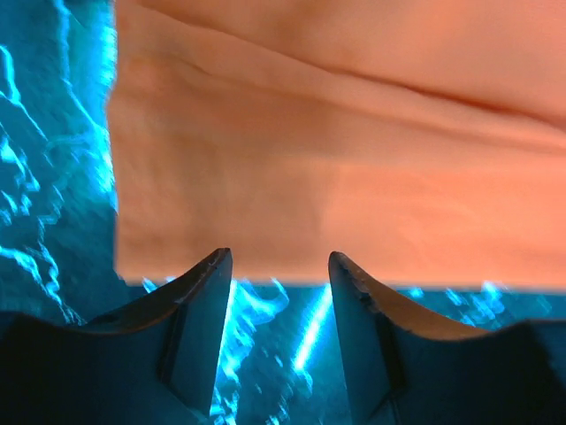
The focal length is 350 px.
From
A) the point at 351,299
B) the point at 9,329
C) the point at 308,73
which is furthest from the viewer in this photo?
the point at 308,73

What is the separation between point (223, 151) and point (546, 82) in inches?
5.72

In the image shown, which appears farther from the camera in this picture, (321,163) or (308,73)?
(321,163)

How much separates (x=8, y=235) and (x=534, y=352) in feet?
0.599

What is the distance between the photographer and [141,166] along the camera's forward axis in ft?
0.464

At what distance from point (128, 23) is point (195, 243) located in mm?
93

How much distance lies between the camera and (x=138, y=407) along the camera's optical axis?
0.064 meters

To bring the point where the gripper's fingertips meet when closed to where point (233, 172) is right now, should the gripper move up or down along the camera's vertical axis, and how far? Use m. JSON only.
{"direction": "up", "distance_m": 0.038}

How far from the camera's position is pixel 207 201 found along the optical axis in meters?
0.155

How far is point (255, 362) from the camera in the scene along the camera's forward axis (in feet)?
0.724

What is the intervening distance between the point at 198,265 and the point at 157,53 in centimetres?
7.6

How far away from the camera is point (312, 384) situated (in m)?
0.246

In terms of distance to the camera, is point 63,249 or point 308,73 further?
point 63,249

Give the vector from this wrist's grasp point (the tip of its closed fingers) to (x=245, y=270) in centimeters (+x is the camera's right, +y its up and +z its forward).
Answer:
(-1.8, -0.9, 3.1)

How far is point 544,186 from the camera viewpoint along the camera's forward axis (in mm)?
182

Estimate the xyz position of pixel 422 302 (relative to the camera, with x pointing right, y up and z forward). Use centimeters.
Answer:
(8.8, -5.5, 21.9)

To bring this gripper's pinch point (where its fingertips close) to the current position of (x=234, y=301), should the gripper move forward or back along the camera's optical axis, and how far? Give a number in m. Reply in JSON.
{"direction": "forward", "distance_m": 0.041}

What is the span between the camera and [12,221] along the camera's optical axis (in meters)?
0.144

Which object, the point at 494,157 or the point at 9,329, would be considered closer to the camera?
the point at 9,329

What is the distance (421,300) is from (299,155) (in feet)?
0.436

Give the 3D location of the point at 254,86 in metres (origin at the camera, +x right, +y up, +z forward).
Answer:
(-0.012, 0.050, 0.133)

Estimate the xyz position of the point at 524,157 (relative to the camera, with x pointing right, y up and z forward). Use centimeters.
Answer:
(12.0, 2.9, 17.0)

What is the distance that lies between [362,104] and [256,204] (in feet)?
0.205

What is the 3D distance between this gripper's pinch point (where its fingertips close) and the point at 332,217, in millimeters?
37

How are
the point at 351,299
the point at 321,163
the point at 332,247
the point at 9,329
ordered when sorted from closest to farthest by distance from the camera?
the point at 9,329, the point at 351,299, the point at 321,163, the point at 332,247

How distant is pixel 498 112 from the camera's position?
157 millimetres

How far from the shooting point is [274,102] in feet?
0.450
